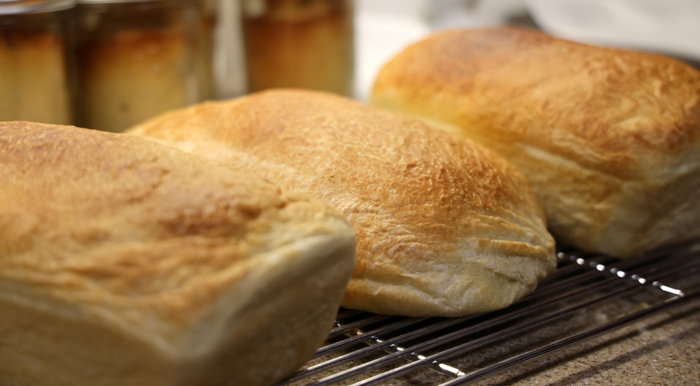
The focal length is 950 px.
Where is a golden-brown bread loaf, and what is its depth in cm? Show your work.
Location: (385, 195)
Edges: (154, 118), (542, 275)
Size in the image = sqrt((542 - 154)**2 + (275 - 118)**2) = 419 px
Real size ~ 18.0 cm
Depth = focal length * real size / size in the image = 950 * 18.0 / 419 = 40.8 cm
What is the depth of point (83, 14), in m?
0.528
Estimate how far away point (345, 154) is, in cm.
41.7
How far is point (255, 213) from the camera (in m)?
0.327
